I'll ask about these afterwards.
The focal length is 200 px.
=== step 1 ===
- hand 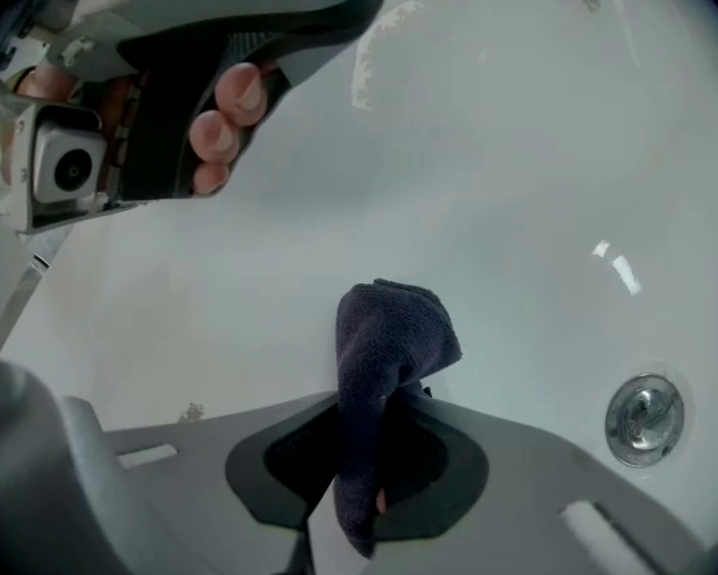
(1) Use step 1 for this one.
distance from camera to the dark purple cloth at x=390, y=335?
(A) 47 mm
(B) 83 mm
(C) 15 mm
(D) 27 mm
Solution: (B) 83 mm
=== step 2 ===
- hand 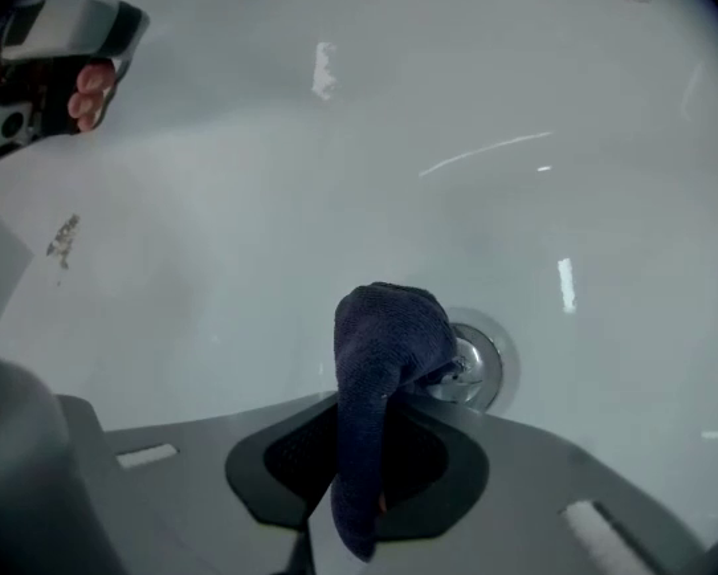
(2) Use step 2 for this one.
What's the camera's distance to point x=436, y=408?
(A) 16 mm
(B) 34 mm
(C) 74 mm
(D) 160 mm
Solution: (C) 74 mm
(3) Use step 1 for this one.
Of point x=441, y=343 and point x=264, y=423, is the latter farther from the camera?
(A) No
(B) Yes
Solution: (A) No
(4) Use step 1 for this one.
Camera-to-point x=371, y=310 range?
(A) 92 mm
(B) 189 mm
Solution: (A) 92 mm
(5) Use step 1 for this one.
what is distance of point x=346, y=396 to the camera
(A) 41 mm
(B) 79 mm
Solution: (B) 79 mm
